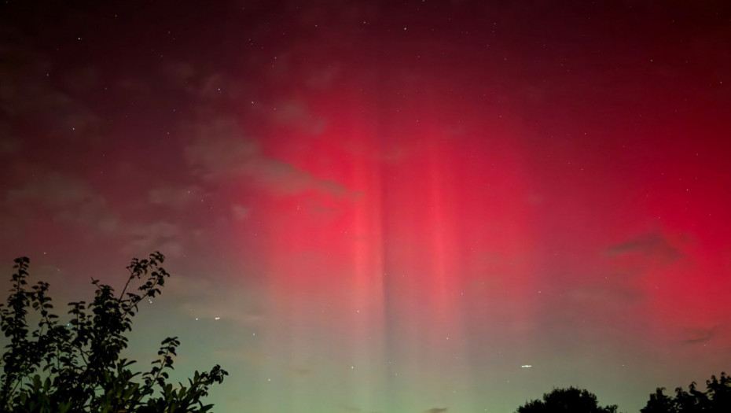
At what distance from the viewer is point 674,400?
3756cm

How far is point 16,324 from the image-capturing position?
26.7 ft

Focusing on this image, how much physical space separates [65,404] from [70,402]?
0.10 metres

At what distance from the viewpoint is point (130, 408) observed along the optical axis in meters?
5.45

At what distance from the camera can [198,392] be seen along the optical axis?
19.2 feet

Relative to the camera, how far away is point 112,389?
211 inches

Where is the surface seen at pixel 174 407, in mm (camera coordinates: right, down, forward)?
(-2380, 2492, 5551)

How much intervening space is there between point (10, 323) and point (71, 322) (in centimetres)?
119

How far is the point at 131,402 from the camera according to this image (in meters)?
5.47

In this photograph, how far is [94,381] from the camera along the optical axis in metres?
7.14

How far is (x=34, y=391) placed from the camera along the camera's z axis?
18.9 feet

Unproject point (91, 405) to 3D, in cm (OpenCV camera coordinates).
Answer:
(-348, 253, 567)

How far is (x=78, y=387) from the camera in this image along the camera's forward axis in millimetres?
6781

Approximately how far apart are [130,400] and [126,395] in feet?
0.33

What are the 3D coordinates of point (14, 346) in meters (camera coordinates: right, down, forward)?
(-6.25, 2.49, 7.95)

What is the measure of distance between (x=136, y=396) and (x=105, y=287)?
3.21 m
